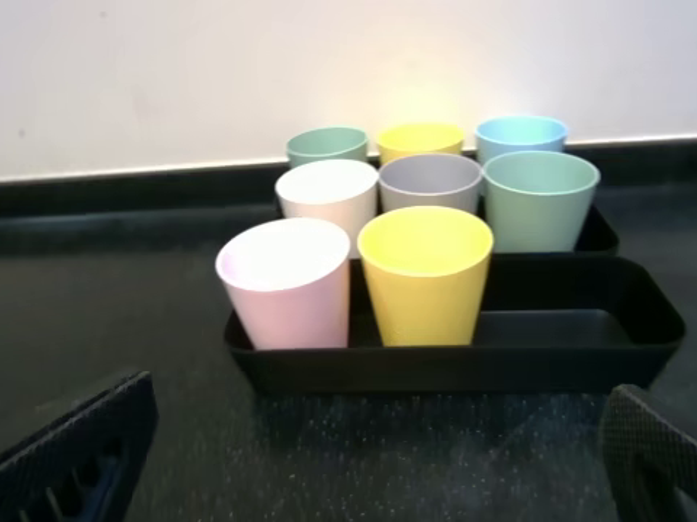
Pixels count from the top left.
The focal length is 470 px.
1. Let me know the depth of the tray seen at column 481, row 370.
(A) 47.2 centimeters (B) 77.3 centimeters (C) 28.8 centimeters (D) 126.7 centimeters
C
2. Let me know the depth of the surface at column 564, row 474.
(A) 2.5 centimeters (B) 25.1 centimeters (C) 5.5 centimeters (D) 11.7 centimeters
B
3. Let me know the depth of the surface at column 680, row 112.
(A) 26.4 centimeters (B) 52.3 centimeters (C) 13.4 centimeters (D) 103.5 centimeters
B
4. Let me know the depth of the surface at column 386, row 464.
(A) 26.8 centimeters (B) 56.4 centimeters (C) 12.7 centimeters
A
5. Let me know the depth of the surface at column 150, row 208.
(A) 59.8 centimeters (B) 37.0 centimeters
A
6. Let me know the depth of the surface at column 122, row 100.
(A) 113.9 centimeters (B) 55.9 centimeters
B
